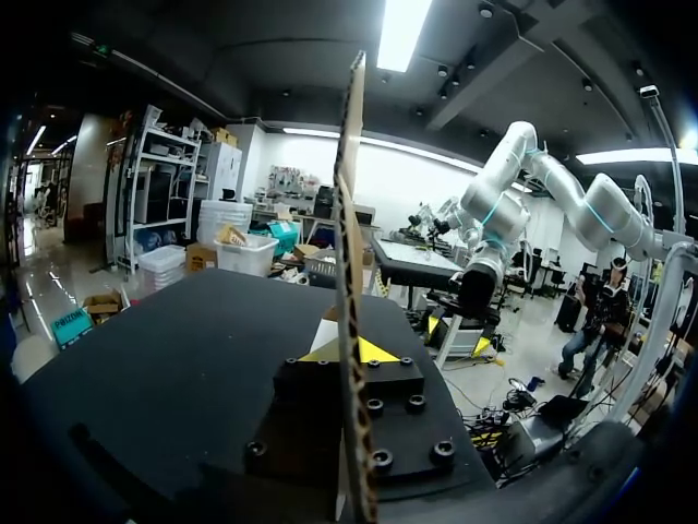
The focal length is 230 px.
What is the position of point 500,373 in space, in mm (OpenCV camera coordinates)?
(1253, 987, 1453)

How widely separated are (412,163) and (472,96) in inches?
100.70

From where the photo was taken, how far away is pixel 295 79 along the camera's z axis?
3.29 meters

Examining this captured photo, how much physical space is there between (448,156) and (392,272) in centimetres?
439.8

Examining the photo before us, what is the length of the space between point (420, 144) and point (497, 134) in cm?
183.3

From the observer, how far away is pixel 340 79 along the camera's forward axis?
3204 mm

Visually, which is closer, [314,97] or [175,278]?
[175,278]

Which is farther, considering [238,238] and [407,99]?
[407,99]

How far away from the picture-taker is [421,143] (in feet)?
13.85

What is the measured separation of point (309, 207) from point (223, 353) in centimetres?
482.3

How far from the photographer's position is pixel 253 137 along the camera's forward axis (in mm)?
4142

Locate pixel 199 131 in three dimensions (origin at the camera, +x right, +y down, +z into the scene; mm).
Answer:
(-2432, -2003, 2695)

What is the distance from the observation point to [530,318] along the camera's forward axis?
2924 mm

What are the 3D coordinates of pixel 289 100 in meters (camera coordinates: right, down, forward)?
(-1.330, -3.373, 4.047)

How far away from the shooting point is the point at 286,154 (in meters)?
4.80

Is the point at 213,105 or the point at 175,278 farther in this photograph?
the point at 213,105

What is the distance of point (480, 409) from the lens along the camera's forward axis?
1062 mm

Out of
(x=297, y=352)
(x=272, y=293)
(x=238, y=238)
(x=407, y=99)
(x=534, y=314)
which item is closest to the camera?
(x=297, y=352)

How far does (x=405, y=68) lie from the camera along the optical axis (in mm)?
1582

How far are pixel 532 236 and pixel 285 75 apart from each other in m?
6.93

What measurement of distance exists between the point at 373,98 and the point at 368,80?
0.71m

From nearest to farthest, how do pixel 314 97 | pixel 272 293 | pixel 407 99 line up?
pixel 272 293, pixel 407 99, pixel 314 97

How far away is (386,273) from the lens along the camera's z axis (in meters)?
1.32
